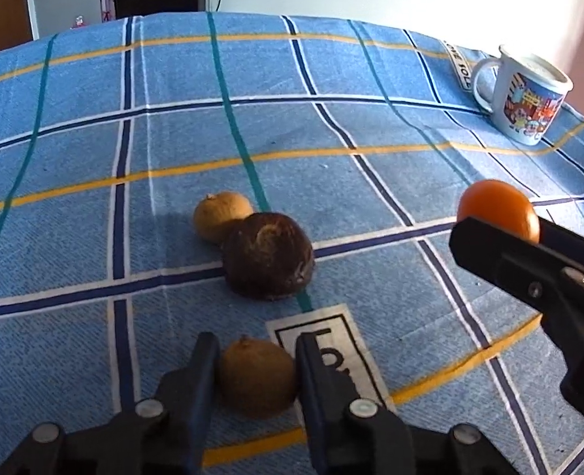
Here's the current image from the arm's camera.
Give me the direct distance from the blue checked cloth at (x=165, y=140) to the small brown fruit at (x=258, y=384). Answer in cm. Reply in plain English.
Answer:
The actual distance between the blue checked cloth at (x=165, y=140) and the small brown fruit at (x=258, y=384) is close to 18.2 centimeters.
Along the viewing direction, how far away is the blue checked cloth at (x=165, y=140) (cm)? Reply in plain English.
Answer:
The blue checked cloth at (x=165, y=140) lies at roughly 21.9 centimeters from the camera.
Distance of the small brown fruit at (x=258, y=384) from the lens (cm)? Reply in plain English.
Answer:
From where the picture was taken, the small brown fruit at (x=258, y=384) is about 9.8 centimeters away.
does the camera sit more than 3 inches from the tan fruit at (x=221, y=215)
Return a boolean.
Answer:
true
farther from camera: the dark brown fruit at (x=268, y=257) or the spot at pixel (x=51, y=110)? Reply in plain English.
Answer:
Depth comparison of the dark brown fruit at (x=268, y=257) and the spot at pixel (x=51, y=110): the farther is the spot at pixel (x=51, y=110).
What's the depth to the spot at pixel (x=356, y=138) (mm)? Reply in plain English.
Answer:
From the viewpoint of this photo, the spot at pixel (x=356, y=138) is 249 millimeters away.
